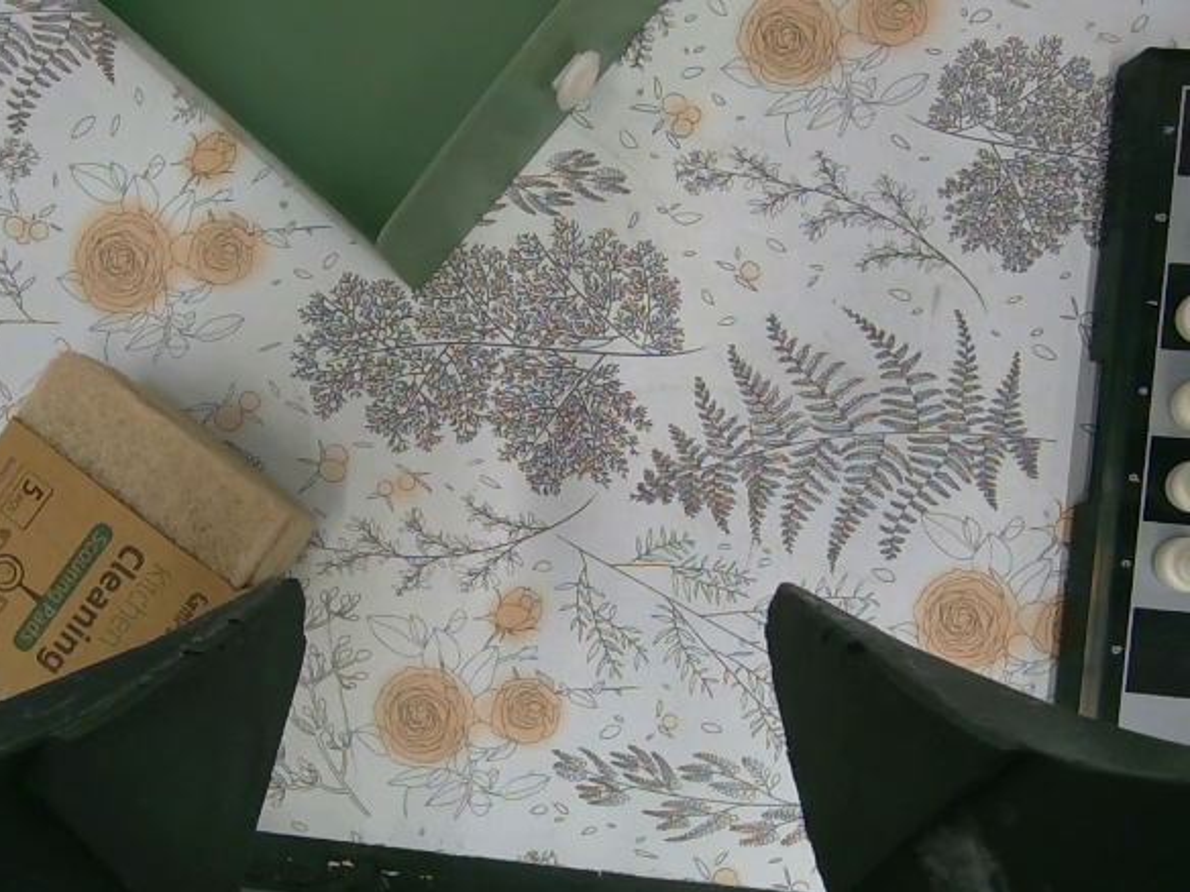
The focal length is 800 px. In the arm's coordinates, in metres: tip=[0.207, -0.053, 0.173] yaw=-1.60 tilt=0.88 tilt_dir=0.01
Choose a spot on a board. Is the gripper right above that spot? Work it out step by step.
Board: pixel (1131, 408)
Where the gripper would land: (551, 550)
Gap right in the picture: about 0.212 m
Gap up in the picture: about 0.057 m
Picture right, in the arm's axes = (cos(yaw), sin(yaw)) = (cos(-1.60), sin(-1.60)) = (-0.029, -1.000)
Picture up, in the arm's axes = (-sin(yaw), cos(yaw)) = (1.000, -0.029)
Move = gap right * picture right + gap up * picture up = 0.212 * (-0.029, -1.000) + 0.057 * (1.000, -0.029) = (0.051, -0.214) m
New position = tip + move = (0.207, -0.053) + (0.051, -0.214) = (0.258, -0.267) m
Distance to move = sqrt(0.051^2 + (-0.214)^2) = 0.220 m
Lined up (within 0.02 m)? 0.220 >= 0.02, so no
